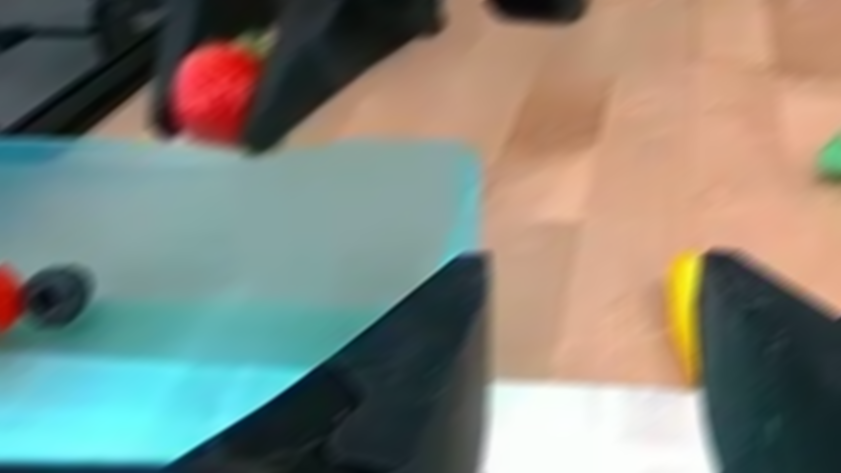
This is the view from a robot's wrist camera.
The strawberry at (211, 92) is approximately 2.4 centimetres in width.
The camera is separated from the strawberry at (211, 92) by 26.4 centimetres.
